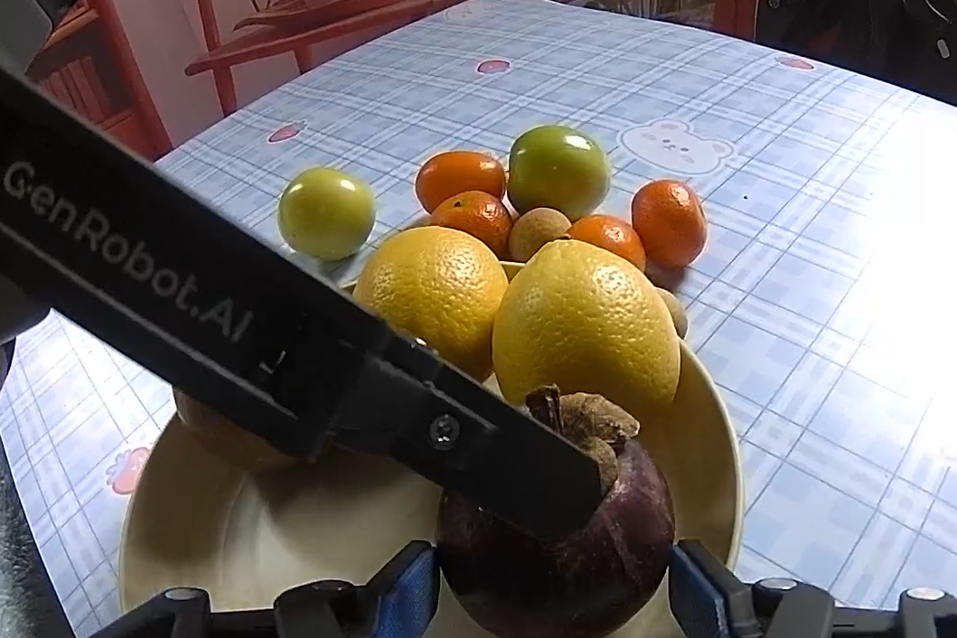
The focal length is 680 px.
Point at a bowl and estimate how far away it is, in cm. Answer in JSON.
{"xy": [205, 522], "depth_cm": 20.5}
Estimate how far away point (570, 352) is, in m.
0.19
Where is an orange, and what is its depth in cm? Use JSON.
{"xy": [668, 216], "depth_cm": 26.9}
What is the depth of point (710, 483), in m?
0.19
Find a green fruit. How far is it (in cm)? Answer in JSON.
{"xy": [557, 167], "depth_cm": 29.1}
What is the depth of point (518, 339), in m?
0.20
